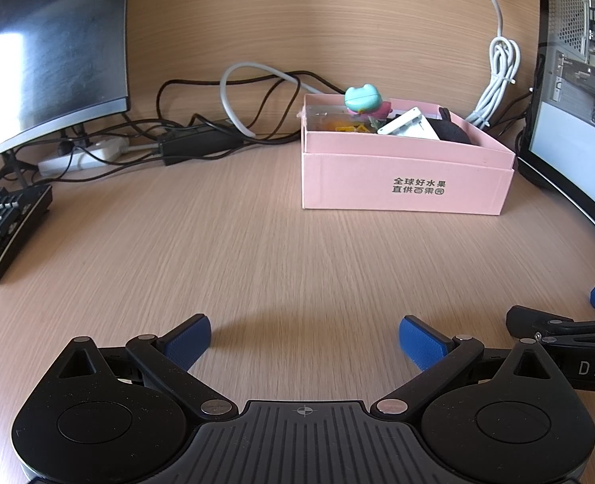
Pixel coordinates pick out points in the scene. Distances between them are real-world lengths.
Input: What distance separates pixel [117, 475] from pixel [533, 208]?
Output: 394 mm
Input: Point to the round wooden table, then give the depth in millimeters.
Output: I'd need a view that shows the round wooden table, and this one doesn't.
